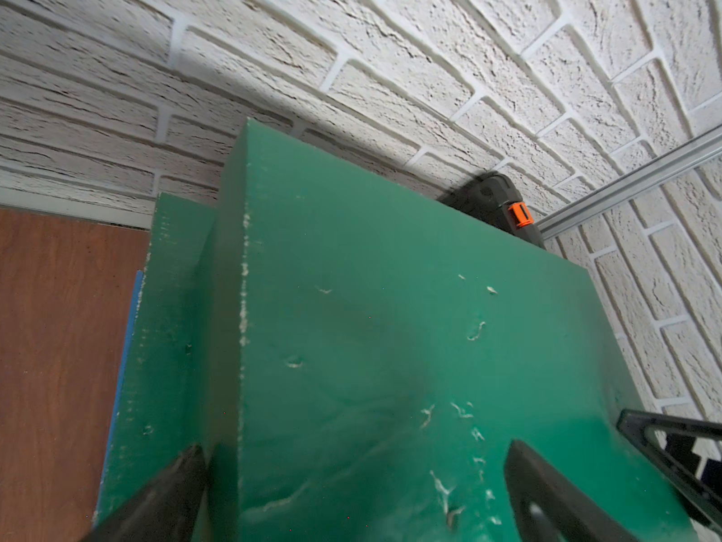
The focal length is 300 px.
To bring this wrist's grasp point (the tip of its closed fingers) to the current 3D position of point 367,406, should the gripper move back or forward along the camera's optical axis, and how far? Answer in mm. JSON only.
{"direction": "forward", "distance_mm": 22}

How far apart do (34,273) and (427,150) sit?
0.493m

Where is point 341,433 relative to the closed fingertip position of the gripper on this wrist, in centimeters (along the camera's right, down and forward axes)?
(-0.7, 0.2, 1.2)

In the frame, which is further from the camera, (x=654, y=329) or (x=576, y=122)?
(x=654, y=329)

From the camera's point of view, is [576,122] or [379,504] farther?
[576,122]

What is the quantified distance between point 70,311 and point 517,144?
1.969 feet

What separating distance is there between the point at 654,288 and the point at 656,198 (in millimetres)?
152

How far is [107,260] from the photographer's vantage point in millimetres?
378

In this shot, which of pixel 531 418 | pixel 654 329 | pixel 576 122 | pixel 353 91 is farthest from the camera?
pixel 654 329

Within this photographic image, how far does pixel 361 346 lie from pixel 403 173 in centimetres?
39.4

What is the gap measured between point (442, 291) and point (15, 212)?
47.8cm

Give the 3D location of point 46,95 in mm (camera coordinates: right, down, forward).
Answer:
(-288, -150, 279)

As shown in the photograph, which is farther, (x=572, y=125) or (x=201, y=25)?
(x=572, y=125)

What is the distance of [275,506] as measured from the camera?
0.084 metres

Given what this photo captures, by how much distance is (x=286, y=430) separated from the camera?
9.6 cm

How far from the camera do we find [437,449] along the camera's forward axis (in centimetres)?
12.6

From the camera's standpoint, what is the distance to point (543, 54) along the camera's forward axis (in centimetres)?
32.1

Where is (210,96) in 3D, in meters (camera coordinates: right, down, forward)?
(-0.151, -0.164, 0.307)

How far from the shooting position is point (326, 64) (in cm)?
29.7

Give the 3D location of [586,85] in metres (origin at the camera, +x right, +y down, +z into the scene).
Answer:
(0.265, -0.204, 0.362)

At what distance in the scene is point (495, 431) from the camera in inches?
5.93

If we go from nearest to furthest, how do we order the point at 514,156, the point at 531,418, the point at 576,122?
the point at 531,418, the point at 576,122, the point at 514,156

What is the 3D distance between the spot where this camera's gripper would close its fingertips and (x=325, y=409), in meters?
0.019

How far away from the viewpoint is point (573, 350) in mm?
228

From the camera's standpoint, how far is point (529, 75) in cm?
34.1

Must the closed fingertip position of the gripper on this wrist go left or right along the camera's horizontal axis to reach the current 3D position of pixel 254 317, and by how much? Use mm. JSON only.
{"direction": "left", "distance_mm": 36}

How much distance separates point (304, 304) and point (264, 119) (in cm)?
29.7
